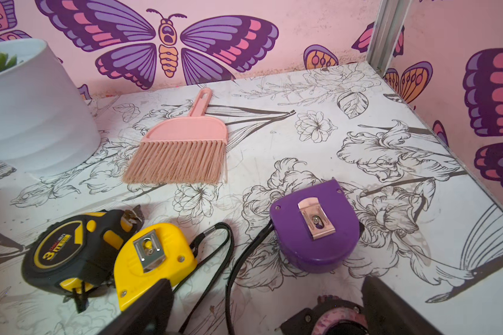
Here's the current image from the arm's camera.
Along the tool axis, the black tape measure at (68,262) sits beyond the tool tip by 4.6 centimetres.
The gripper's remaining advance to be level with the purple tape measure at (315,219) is 6.9 centimetres.
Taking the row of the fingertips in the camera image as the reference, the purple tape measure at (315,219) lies above it.
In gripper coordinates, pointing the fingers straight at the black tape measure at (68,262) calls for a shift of 15.4 centimetres left and 3.7 centimetres down.
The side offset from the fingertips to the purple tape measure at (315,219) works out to 3.8 centimetres right.
